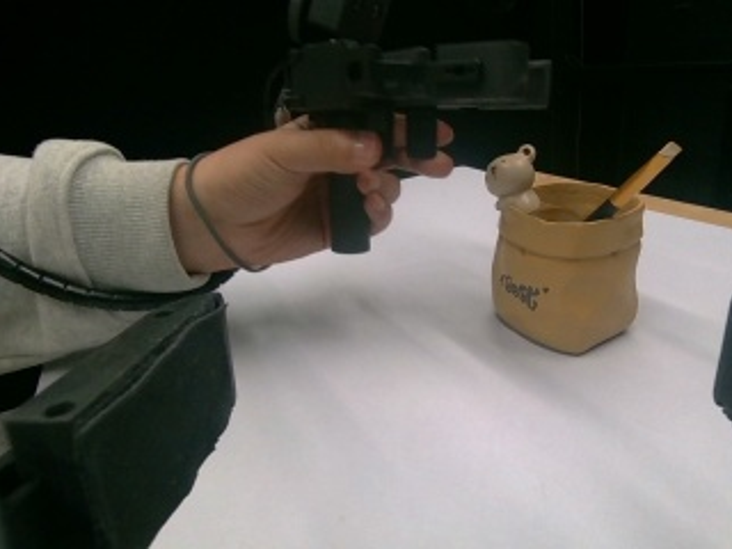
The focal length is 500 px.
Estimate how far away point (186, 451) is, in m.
0.072
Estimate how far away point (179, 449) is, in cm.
7.0
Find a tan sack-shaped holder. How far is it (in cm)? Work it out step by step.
Position in the image: (563, 264)
Opposite edges: (492, 262), (634, 272)
Apparent span = sqrt((634 - 492)^2 + (272 - 262)^2) = 142 px
True span ≈ 7.7 cm
Distance = focal length * true span / apparent span = 500 * 7.7 / 142 = 27.1 cm
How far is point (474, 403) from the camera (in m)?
0.241
